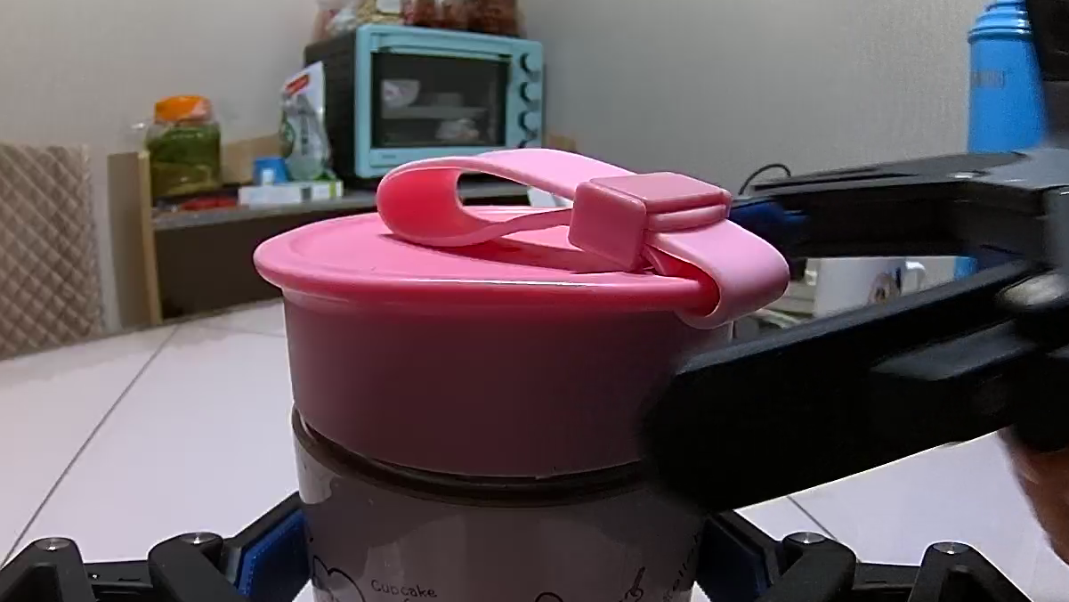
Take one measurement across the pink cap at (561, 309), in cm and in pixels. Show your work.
Real size ≈ 7.2 cm
Edge pixels: (288, 339), (785, 286)
Apparent size = √((785 - 288)² + (339 - 286)²) = 500 px
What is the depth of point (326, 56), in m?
1.185
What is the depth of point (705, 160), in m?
1.137
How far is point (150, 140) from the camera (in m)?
1.049
